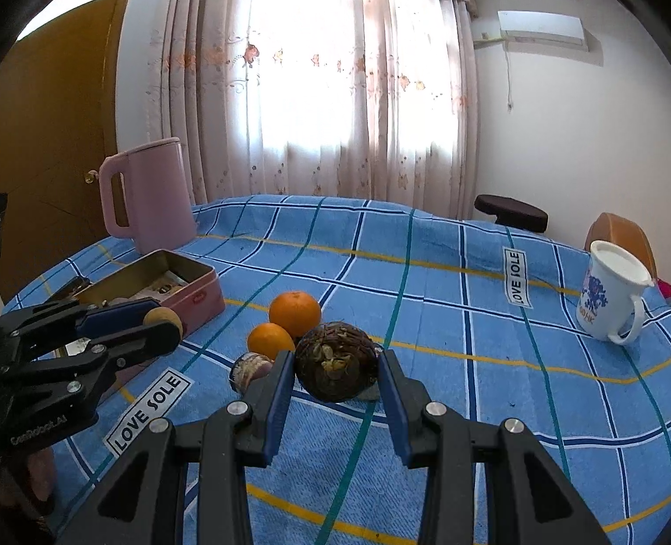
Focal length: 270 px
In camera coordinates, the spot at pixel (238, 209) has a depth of 0.492 m.
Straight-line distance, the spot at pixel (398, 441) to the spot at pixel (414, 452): 0.010 m.
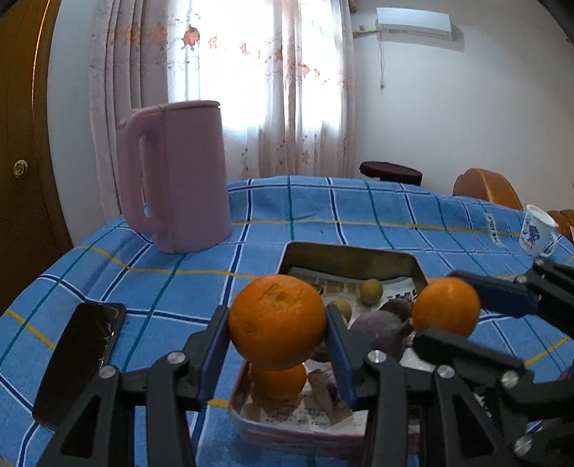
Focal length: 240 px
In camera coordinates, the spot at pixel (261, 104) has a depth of 1.239 m.
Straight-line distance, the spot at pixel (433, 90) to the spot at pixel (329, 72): 1.122 m.
